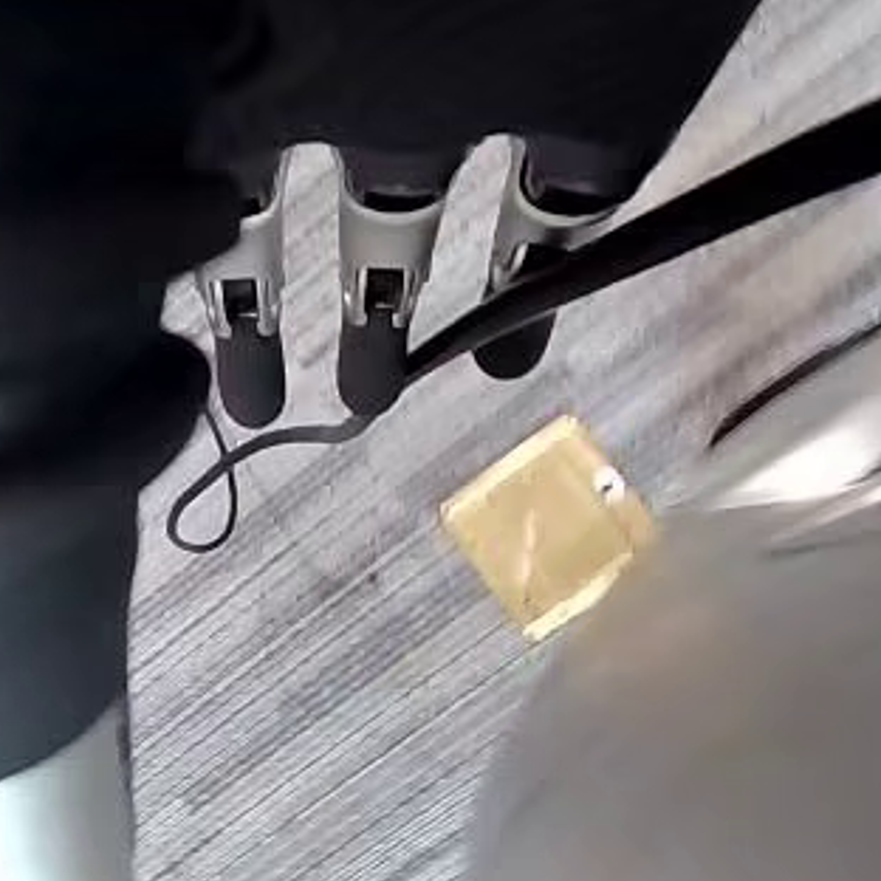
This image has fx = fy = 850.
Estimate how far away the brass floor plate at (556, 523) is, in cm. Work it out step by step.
Physical size ≈ 11.3 cm
Edge pixels: (480, 581), (620, 476)
Size in pixels = sqrt((620 - 480)^2 + (581 - 476)^2) = 175 px
Distance from the camera = focal length * physical size / size in pixels = 850 * 11.3 / 175 = 54.9 cm
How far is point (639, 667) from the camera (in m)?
0.21
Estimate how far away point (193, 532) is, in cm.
62.8
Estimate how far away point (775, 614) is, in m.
0.19
